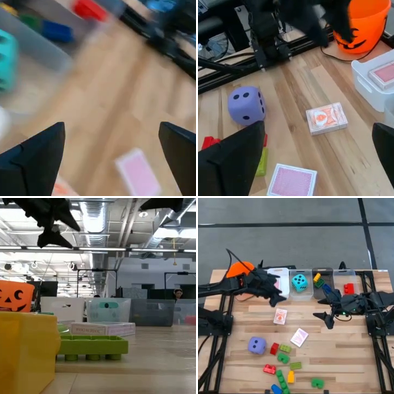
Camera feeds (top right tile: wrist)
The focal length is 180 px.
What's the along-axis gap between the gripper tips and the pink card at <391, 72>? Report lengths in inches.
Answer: 15.0 inches
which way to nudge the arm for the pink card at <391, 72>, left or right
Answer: right
